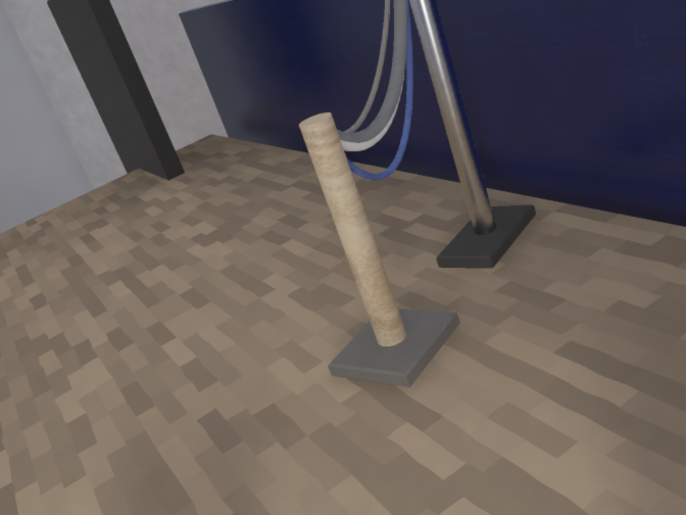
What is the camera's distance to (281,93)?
1.473 m

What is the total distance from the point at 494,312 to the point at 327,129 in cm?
24.1

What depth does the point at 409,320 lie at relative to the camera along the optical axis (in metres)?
0.702

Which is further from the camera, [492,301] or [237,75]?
[237,75]

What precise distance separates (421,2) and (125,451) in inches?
20.03

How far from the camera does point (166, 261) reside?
1.116 meters

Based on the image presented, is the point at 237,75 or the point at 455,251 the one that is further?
the point at 237,75

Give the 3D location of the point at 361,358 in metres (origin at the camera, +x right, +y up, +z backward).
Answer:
(0.017, -0.091, -0.670)

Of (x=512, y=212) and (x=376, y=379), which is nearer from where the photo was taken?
(x=376, y=379)

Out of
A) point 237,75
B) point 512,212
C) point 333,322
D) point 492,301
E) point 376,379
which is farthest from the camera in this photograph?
point 237,75

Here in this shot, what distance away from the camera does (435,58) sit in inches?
28.86

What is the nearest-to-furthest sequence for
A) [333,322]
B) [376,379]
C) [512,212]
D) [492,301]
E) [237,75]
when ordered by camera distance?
[376,379] < [492,301] < [333,322] < [512,212] < [237,75]

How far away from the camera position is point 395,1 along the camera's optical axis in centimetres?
68.7

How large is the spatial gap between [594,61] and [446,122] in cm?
16.5

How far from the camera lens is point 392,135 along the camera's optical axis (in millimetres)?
1187

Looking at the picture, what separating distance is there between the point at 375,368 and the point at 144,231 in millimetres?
760

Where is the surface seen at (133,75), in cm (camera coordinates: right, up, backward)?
(-42.5, 36.9, -148.0)

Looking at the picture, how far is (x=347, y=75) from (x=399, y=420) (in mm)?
752

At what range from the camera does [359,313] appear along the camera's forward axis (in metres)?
0.777

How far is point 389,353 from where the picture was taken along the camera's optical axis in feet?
2.175

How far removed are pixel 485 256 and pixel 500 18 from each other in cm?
28.9

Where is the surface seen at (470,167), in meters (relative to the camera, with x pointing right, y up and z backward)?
(0.132, 0.094, -0.779)

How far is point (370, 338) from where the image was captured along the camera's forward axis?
2.281ft
